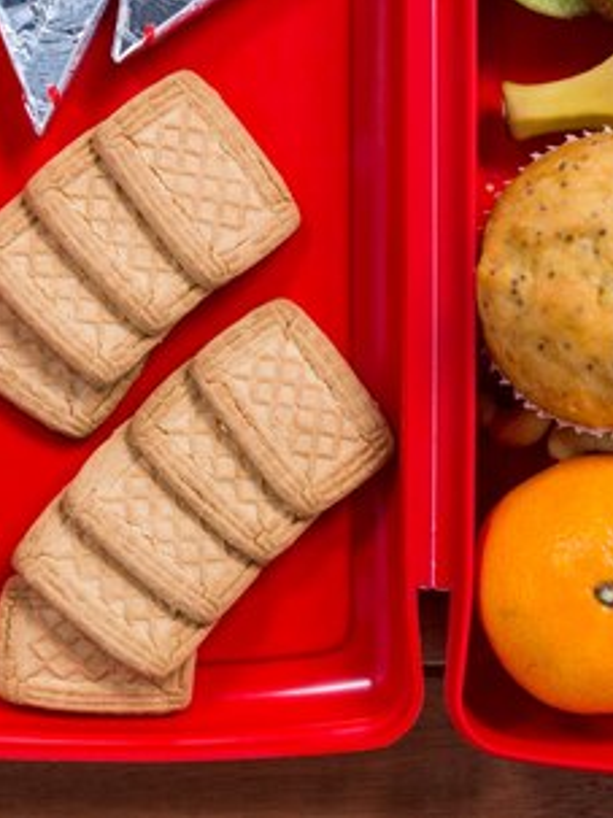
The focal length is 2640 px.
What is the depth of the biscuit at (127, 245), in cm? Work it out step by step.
Edge pixels: (50, 159), (178, 321)
True size ≈ 5.0 cm
Apparent size = sqrt((178 - 50)^2 + (321 - 159)^2) = 206 px
Depth = focal length * true size / apparent size = 2640 * 5.0 / 206 = 64.1 cm
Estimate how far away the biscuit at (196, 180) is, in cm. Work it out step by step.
Edge pixels: (134, 97), (259, 262)
True size ≈ 5.0 cm
Apparent size = sqrt((259 - 134)^2 + (262 - 97)^2) = 207 px
Depth = focal length * true size / apparent size = 2640 * 5.0 / 207 = 63.8 cm
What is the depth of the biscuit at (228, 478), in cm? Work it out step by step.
Edge pixels: (151, 394), (279, 556)
True size ≈ 5.0 cm
Apparent size = sqrt((279 - 151)^2 + (556 - 394)^2) = 206 px
Depth = focal length * true size / apparent size = 2640 * 5.0 / 206 = 64.1 cm
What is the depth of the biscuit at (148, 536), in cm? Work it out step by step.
Edge pixels: (86, 461), (226, 612)
True size ≈ 5.0 cm
Apparent size = sqrt((226 - 86)^2 + (612 - 461)^2) = 206 px
Depth = focal length * true size / apparent size = 2640 * 5.0 / 206 = 64.1 cm
